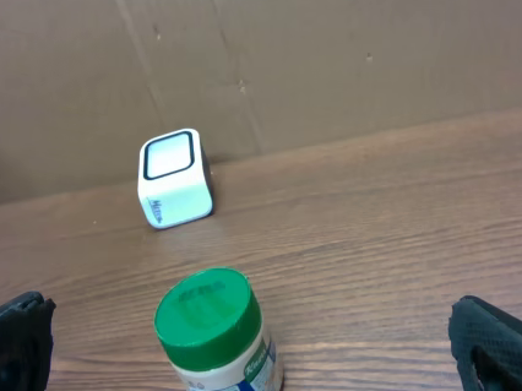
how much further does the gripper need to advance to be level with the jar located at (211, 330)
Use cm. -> 10.1 cm
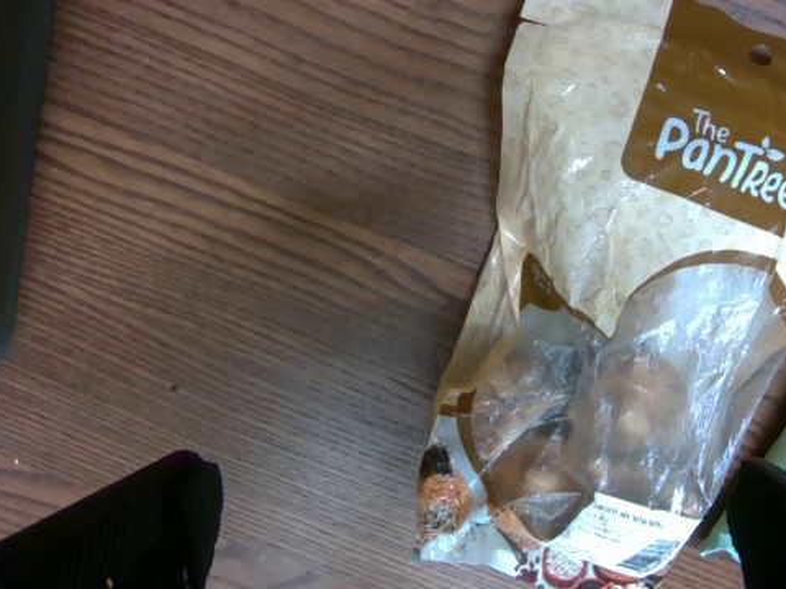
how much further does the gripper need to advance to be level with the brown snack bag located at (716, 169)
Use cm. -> 9.2 cm
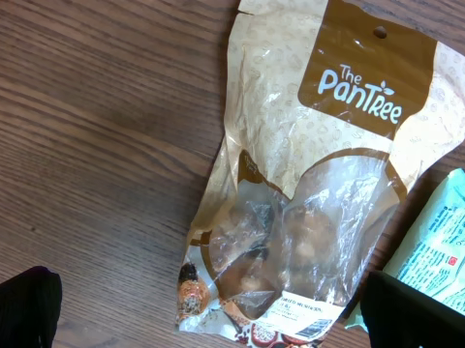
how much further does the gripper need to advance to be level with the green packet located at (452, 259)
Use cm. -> 7.9 cm
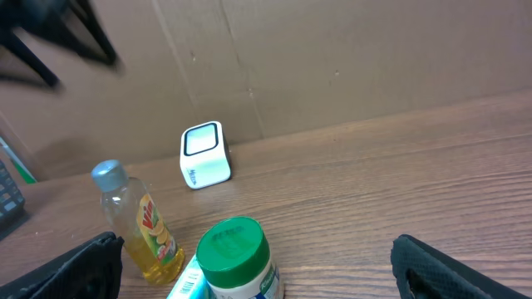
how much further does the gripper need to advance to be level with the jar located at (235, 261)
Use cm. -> 9.6 cm
